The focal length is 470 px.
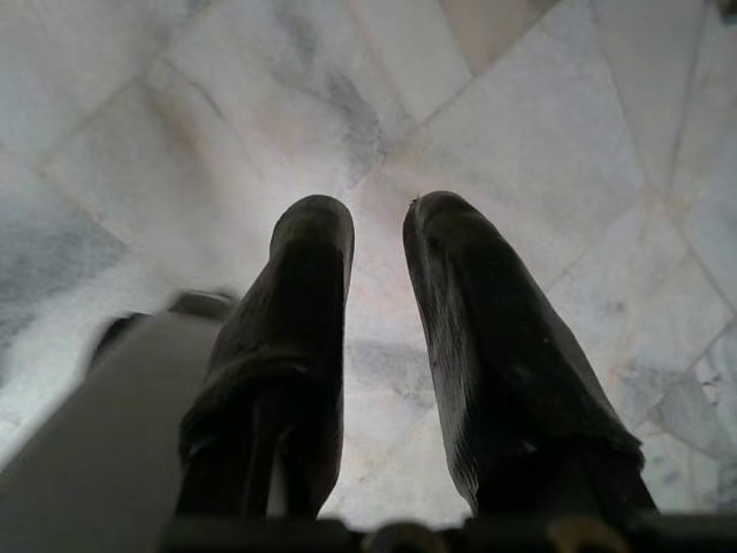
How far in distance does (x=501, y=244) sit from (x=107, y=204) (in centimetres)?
61.1

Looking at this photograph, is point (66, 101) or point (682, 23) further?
point (682, 23)

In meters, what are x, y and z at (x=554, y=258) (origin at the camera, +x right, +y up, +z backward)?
(0.300, 0.019, -0.757)

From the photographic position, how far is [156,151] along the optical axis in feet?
1.916

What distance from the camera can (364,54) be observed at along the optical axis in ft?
2.131

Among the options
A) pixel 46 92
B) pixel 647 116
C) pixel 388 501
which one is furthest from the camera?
pixel 647 116

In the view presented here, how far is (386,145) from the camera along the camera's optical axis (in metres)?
0.659

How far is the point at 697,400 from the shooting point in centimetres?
86.3

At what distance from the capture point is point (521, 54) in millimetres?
728

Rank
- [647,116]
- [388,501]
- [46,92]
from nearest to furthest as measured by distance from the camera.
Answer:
[46,92] → [388,501] → [647,116]

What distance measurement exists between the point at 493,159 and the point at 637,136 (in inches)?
11.73

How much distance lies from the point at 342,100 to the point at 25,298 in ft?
1.528

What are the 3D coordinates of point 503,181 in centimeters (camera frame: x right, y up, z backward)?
(20.6, 13.7, -71.9)

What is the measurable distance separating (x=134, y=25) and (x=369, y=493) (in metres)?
0.703

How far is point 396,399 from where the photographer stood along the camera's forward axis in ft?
2.274

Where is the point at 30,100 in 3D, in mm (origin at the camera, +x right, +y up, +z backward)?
(-398, 199, -549)

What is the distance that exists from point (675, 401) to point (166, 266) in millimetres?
891

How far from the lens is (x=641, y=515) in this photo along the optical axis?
0.201ft

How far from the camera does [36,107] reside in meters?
0.550

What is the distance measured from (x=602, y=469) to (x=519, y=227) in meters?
0.699

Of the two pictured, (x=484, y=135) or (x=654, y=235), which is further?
(x=654, y=235)

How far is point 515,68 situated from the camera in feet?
2.376

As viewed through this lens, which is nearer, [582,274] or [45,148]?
[45,148]
